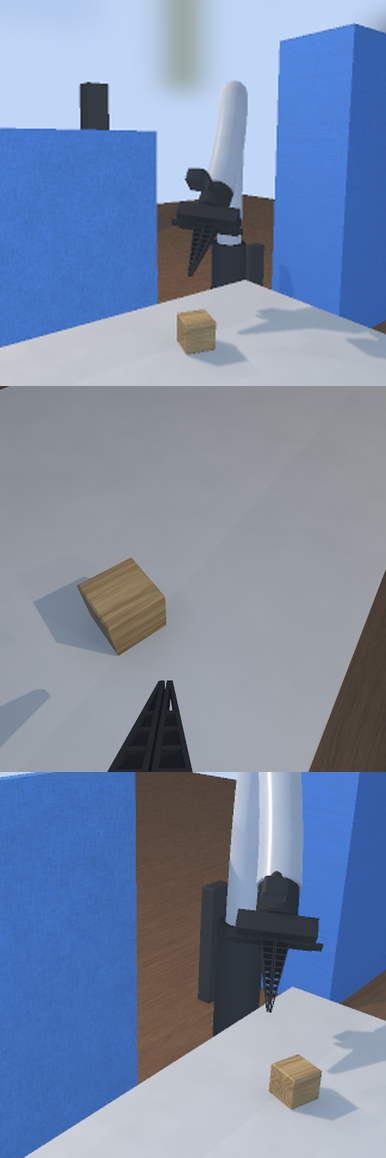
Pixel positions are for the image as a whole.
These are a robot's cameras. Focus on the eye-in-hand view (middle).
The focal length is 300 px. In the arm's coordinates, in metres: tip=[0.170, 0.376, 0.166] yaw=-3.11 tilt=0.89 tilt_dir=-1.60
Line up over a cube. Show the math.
Cube: at (124, 605)
Going straight down, the gripper lands at: (168, 719)
Offset right in the picture ≈ -0.029 m
Offset up in the picture ≈ 0.061 m
Picture right, in the arm's axes = (cos(yaw), sin(yaw)) = (cos(-3.11), sin(-3.11)) = (-1.000, -0.032)
Picture up, in the arm's axes = (-sin(yaw), cos(yaw)) = (0.032, -1.000)
Move = offset right * picture right + offset up * picture up = -0.029 * (-1.000, -0.032) + 0.061 * (0.032, -1.000) = (0.031, -0.060) m
Target = tip + move = (0.170, 0.376) + (0.031, -0.060) = (0.201, 0.316) m
Distance to move = sqrt(0.031^2 + (-0.060)^2) = 0.068 m
Lined up before moving (within 0.02 m)? 0.068 >= 0.02, so no
